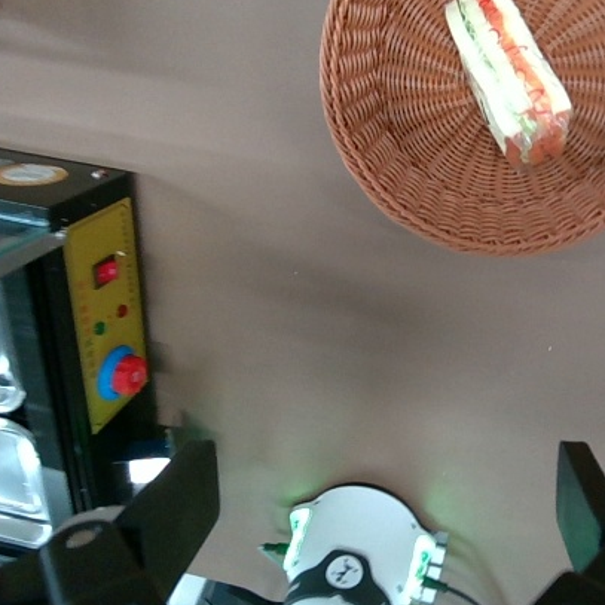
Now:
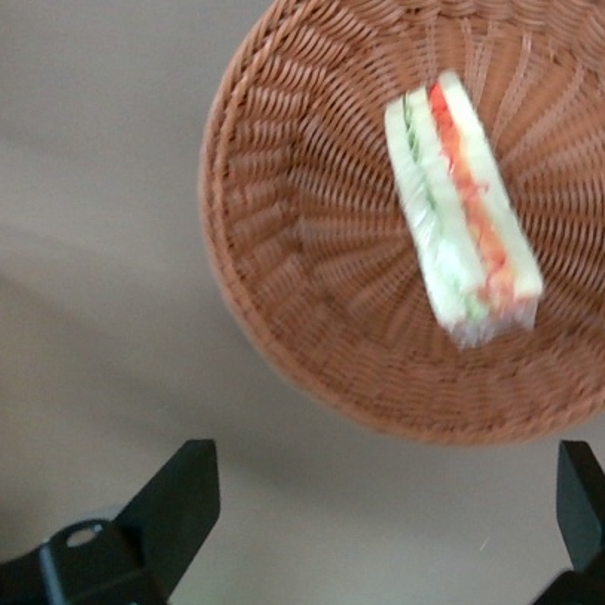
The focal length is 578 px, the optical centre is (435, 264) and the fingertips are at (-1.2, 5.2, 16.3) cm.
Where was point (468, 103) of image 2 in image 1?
out of view
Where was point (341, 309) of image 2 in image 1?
[426, 169]
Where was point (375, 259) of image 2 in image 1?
[448, 124]
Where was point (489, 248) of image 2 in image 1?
[533, 84]
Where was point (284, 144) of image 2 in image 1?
[372, 48]
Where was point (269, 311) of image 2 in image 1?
[377, 171]
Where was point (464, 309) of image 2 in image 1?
[520, 125]
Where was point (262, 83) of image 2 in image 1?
[356, 1]
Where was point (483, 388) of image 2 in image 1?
[538, 212]
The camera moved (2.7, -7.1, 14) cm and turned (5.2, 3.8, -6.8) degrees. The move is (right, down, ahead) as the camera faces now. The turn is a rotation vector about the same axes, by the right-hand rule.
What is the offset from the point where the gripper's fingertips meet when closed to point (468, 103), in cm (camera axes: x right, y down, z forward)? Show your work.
Match in image 1: out of view, so can't triangulate
Depth: about 31.1 cm
Right of the camera = (x - centre x) * depth / focal length = (468 - 435) * 31.1 / 578 = 1.8 cm
Down from the camera = (y - centre y) * depth / focal length = (103 - 264) * 31.1 / 578 = -8.7 cm
Offset = (right, down, depth) - fingertips = (1.8, -8.7, 31.1) - (-1.2, 5.2, 16.3) = (3.0, -13.9, 14.8) cm
Would the fingertips close on that exact spot? no
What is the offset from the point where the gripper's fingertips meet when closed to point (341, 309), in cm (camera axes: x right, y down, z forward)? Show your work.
Match in image 1: (426, 169)
Lens distortion: small
Without the rotation = (426, 169) rotated by (-5.2, -3.8, 6.8) degrees = (396, 219)
Shift in y = 219 - 309 = -90 px
Pixels from centre = 219 - 264 = -45 px
Depth = (focal length * move down - pixels from centre * move ahead) / shift = (578 * (-7.1) - (-45) * 14) / (-90) = (-4103.8 - (-630)) / (-90) = -3473.8 / (-90) = 38.6 cm
Right of the camera = (x - centre x) * depth / focal length = (341 - 435) * 38.6 / 578 = -6.3 cm
Down from the camera = (y - centre y) * depth / focal length = (309 - 264) * 38.6 / 578 = 3.0 cm
Offset = (right, down, depth) - fingertips = (-6.3, 3.0, 38.6) - (-1.2, 5.2, 16.3) = (-5.1, -2.2, 22.3) cm
Would the fingertips close on that exact spot? no
